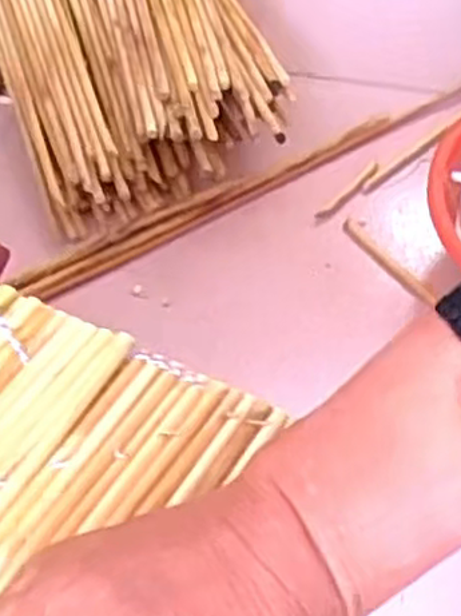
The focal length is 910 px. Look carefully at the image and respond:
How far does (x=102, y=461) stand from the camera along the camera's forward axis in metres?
0.338

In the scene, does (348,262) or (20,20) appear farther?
(20,20)

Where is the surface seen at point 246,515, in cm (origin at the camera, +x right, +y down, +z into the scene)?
(0.5, 5.9, 26.3)

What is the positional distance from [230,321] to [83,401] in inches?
17.26

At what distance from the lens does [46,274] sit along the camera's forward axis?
81.2 centimetres

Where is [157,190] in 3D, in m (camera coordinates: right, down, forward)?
(-0.066, -0.107, 0.833)

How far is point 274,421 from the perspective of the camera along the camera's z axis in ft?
1.104

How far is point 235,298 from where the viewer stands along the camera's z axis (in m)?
0.794

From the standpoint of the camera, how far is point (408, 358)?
0.266m

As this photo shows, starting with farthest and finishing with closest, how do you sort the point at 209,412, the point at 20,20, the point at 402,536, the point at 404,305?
the point at 20,20 > the point at 404,305 > the point at 209,412 > the point at 402,536

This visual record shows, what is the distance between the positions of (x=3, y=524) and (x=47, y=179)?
572mm

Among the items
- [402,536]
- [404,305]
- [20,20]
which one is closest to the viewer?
[402,536]

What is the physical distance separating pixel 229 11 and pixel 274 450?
0.730 metres

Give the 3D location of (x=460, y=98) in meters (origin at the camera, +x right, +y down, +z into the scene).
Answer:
(0.229, -0.210, 0.887)

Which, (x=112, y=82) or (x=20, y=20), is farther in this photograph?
(x=20, y=20)

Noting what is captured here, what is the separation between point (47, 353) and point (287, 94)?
527 mm

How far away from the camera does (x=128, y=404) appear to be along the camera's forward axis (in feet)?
1.147

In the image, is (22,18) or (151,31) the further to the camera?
(22,18)

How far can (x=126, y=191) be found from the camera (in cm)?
83.1

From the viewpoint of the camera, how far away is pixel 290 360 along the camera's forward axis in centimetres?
77.7

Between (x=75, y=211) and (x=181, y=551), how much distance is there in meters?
0.624

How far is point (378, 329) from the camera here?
781 millimetres

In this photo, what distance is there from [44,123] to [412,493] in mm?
694
